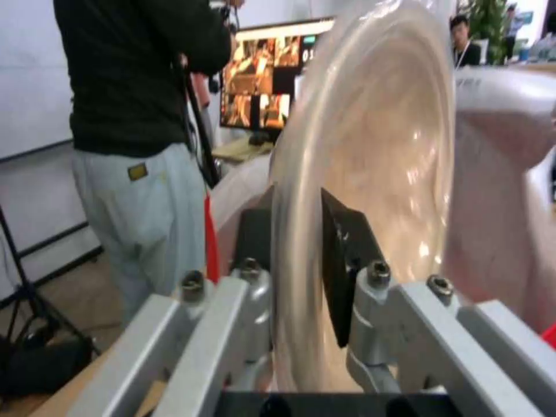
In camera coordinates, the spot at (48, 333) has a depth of 165.4 cm.
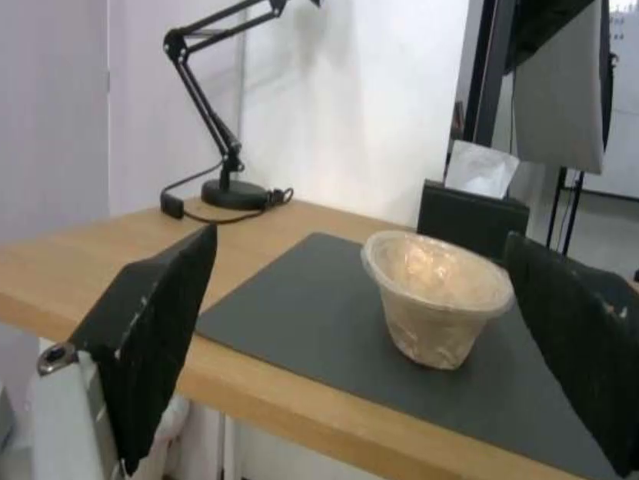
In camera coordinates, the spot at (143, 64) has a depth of 103.2 cm.
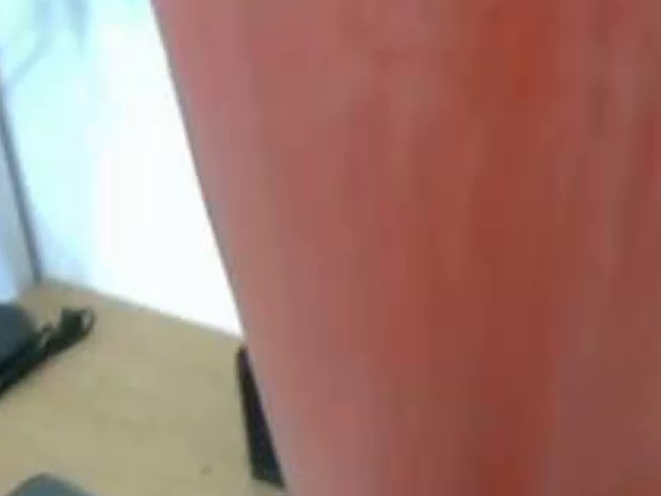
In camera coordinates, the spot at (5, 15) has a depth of 95.0 cm.
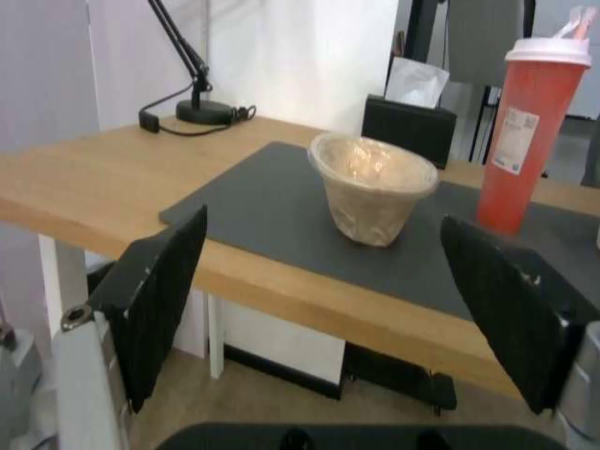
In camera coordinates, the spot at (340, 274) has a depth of 30.1 cm.
